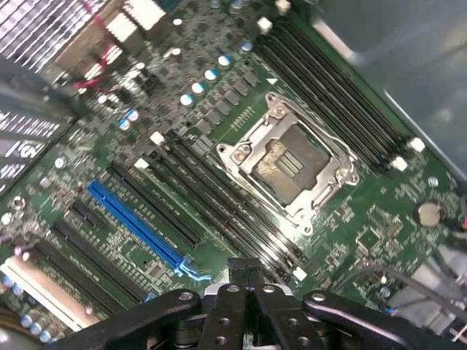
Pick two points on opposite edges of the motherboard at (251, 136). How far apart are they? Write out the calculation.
Physical span ≈ 30.1 cm
Opposite edges: (18, 179), (393, 111)
Span in the image = sqrt((393 - 18)^2 + (179 - 111)^2) = 381 px
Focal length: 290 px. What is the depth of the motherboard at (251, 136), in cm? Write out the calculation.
Distance = focal length * physical span / span in the image = 290 * 30.1 / 381 = 22.9 cm
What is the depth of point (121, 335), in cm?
7.7
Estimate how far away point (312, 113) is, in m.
0.229
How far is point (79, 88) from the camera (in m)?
0.207
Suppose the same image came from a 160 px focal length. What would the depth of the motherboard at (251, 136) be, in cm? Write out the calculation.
Distance = focal length * physical span / span in the image = 160 * 30.1 / 381 = 12.6 cm
